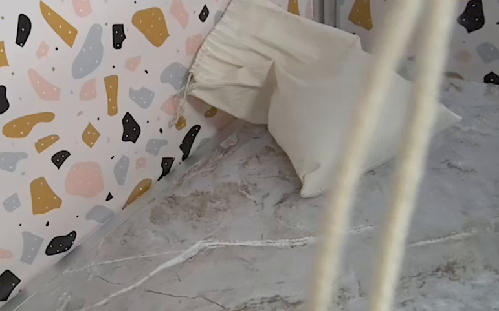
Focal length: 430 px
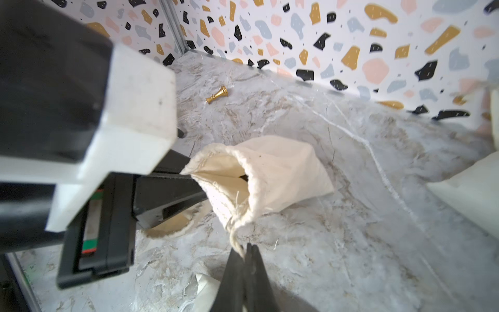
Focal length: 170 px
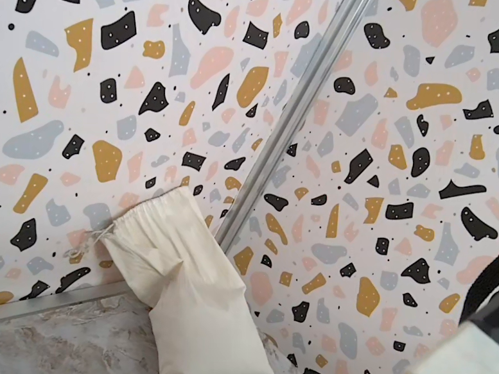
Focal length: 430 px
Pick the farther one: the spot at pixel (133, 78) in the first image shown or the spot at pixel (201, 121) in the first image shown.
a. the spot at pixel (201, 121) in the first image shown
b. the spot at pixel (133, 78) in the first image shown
a
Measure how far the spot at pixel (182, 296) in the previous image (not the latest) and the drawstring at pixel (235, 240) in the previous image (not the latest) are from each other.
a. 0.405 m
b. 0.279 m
b
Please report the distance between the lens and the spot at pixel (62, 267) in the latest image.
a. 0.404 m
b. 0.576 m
b
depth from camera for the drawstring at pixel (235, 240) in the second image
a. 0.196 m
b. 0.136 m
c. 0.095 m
c
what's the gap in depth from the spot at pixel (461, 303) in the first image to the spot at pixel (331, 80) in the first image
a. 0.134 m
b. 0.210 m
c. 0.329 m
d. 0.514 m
a
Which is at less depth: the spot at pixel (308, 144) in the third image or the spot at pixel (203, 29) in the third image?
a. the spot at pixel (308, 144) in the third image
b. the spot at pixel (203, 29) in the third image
b
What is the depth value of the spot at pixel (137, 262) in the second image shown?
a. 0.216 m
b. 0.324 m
b
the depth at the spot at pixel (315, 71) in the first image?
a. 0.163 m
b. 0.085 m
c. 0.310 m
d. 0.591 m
d
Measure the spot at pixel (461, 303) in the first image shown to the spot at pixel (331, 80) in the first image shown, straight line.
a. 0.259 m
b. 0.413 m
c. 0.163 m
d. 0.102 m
a
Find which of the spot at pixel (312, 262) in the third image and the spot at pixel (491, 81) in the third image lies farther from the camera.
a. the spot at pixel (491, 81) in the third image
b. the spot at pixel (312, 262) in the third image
b
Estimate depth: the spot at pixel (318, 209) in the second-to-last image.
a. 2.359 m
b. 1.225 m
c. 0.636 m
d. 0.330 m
d
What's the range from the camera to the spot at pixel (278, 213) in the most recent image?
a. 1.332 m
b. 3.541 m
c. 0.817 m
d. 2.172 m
c
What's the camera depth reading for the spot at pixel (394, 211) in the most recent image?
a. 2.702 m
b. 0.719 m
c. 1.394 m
b
